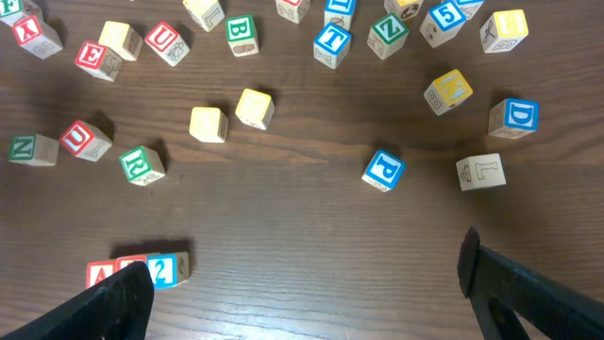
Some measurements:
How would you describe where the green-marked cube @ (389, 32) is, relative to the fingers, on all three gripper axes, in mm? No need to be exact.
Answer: 94 millimetres right, 68 millimetres up, 282 millimetres forward
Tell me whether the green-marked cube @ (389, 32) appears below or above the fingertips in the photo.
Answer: above
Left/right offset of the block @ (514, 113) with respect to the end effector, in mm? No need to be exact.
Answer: 211 millimetres right
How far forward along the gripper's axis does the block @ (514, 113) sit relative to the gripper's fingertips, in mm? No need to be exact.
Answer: 224 millimetres
